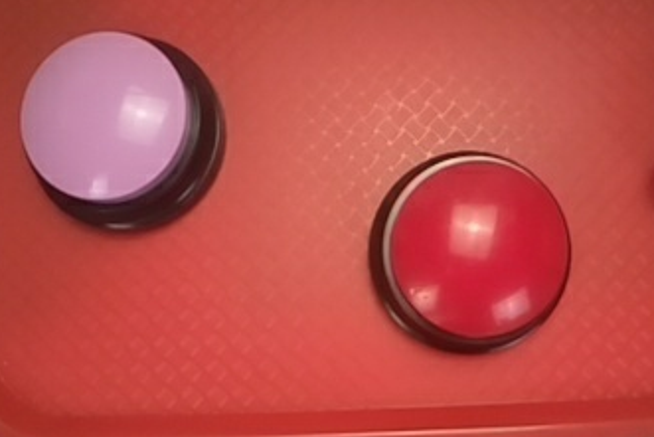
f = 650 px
- If you sort the pink-topped button at pixel column 107, row 123 and the red button at pixel column 475, row 248 by x ascending, which is at index 0, the red button at pixel column 475, row 248 or the pink-topped button at pixel column 107, row 123?
= the pink-topped button
- Pushing it toward the image centre, which direction does the red button at pixel column 475, row 248 go: right or left?
= left
